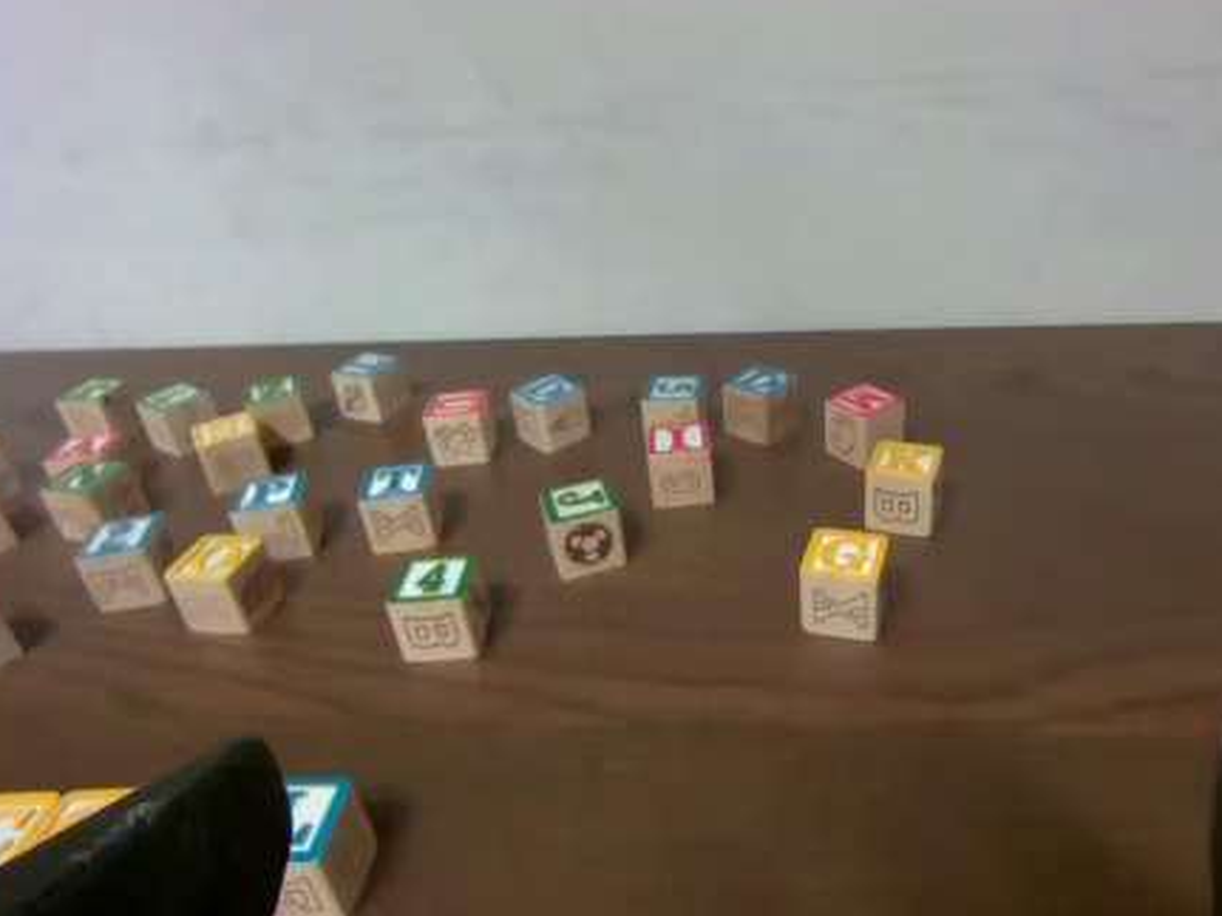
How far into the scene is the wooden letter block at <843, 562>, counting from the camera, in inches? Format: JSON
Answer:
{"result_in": 13.6}
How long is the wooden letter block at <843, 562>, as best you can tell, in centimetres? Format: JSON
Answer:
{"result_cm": 4.1}
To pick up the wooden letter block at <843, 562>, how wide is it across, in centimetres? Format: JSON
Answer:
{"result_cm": 3.0}
